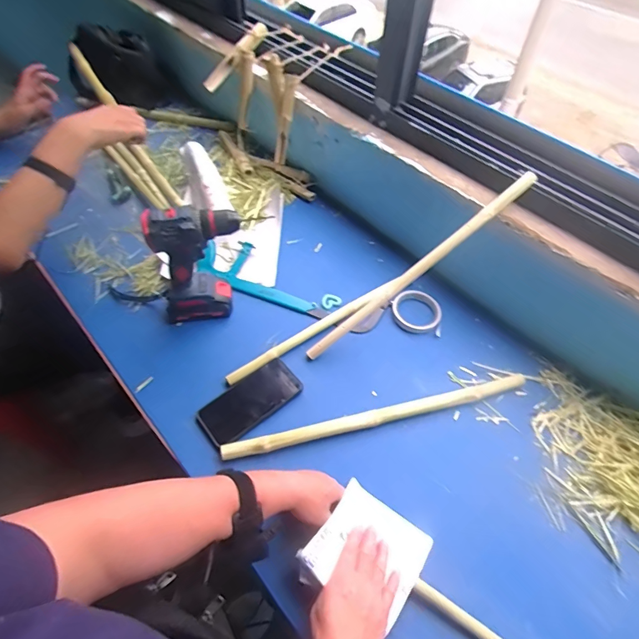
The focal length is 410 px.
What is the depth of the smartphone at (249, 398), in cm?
66.9
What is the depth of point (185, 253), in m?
0.661
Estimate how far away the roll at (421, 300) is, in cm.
79.9
